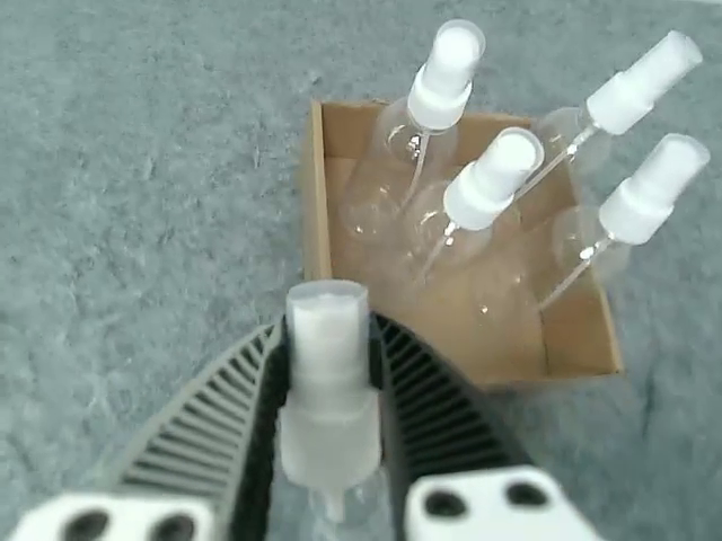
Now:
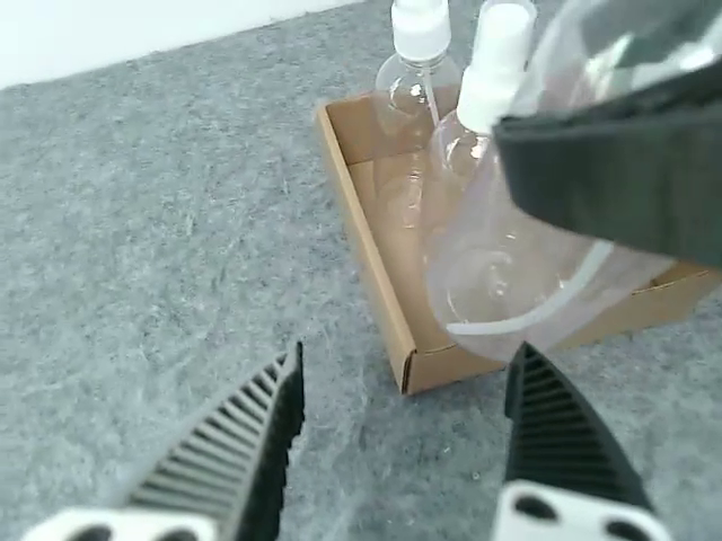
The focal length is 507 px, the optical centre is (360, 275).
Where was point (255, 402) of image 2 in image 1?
on the gripper
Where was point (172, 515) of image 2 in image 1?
on the gripper
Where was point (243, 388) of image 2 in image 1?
on the gripper
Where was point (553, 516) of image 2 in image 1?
on the gripper
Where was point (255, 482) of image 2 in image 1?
on the gripper
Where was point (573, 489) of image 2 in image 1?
on the gripper
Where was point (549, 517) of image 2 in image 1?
on the gripper
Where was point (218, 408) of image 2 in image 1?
on the gripper
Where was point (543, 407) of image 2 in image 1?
on the gripper
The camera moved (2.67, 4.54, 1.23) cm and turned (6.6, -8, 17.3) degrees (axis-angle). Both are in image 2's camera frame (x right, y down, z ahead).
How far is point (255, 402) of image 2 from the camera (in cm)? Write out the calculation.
In image 1: it moves with the camera, so can't triangulate
Depth ≈ 10.3 cm
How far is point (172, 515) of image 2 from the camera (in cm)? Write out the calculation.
In image 1: it moves with the camera, so can't triangulate
Depth ≈ 7.4 cm
